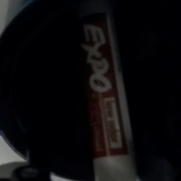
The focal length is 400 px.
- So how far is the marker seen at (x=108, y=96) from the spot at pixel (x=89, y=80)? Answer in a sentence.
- The straight-line distance between the marker seen at (x=108, y=96) and the spot at pixel (x=89, y=80) is 1.1 cm.
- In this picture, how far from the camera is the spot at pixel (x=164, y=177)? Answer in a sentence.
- The z-distance from the camera to the spot at pixel (x=164, y=177) is 14.6 cm.
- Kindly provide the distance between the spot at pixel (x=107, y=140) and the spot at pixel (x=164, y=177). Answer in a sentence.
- Measured in 3D, the distance from the spot at pixel (x=107, y=140) to the spot at pixel (x=164, y=177) is 3.5 cm.
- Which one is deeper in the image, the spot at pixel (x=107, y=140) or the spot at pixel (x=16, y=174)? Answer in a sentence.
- Of the spot at pixel (x=16, y=174) and the spot at pixel (x=107, y=140), the one farther from the camera is the spot at pixel (x=107, y=140).
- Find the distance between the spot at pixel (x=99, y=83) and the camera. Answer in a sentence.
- From where the picture was taken, the spot at pixel (x=99, y=83) is about 18.1 cm away.
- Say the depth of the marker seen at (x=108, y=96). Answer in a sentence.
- The marker seen at (x=108, y=96) is at a depth of 17.9 cm.
